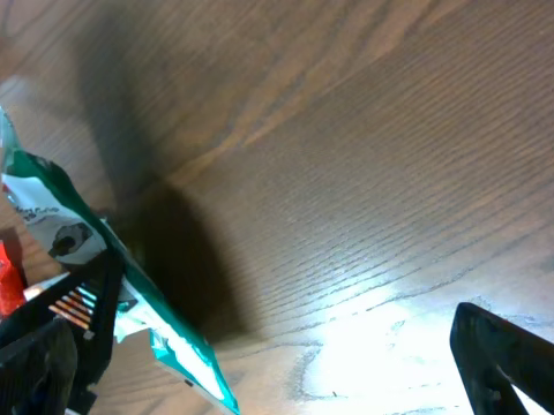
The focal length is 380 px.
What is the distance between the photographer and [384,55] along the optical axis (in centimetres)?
26.2

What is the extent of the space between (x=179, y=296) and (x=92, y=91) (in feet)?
0.717

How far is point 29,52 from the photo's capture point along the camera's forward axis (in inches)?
14.64

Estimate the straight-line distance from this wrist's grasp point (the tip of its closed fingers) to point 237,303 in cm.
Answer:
25.7

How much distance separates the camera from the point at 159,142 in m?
0.338

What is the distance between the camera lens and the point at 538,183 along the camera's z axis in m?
0.248

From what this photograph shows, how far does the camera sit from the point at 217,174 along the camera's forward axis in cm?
32.4

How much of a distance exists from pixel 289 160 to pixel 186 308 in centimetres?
18.1

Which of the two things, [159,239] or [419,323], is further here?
[159,239]

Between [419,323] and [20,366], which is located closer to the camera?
[20,366]

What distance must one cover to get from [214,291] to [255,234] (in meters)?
0.074

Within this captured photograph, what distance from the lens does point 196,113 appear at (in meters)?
0.319

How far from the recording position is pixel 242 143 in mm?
310

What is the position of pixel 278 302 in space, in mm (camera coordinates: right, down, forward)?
(1, 83, 328)

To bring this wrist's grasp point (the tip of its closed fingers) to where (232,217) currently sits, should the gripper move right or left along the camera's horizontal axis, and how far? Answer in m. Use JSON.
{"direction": "left", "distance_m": 0.033}

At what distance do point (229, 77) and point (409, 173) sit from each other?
0.521 ft

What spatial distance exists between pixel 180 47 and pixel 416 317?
0.949ft

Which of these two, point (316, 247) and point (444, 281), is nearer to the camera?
point (444, 281)

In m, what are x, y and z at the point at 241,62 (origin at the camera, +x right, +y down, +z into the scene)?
(-0.028, -0.116, 0.297)

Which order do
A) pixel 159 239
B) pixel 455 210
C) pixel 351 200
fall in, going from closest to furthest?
1. pixel 455 210
2. pixel 351 200
3. pixel 159 239

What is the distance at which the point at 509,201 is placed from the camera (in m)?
0.255

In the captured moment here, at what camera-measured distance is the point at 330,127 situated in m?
0.284

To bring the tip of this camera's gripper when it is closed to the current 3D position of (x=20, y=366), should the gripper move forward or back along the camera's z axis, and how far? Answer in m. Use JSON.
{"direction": "back", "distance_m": 0.026}

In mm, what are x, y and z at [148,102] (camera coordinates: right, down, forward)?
(-118, -96, 334)

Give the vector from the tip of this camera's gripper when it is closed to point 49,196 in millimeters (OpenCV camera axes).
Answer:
(-141, -42, 138)

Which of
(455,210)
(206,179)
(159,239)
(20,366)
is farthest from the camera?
(159,239)

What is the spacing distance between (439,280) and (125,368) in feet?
1.128
